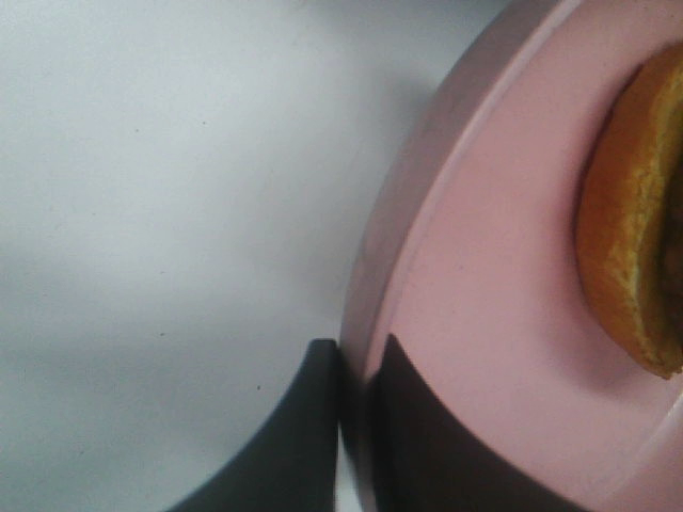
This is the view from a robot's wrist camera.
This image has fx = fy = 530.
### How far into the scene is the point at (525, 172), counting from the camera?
about 13.0cm

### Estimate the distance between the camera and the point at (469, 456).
about 7.5cm

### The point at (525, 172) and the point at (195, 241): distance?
about 12.5cm

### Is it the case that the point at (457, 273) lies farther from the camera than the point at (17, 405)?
no

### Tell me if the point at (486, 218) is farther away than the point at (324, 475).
yes

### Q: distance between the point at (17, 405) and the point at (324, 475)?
about 15.7cm

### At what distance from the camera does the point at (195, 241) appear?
about 20.3cm

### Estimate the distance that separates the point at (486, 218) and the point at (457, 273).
about 1.5cm

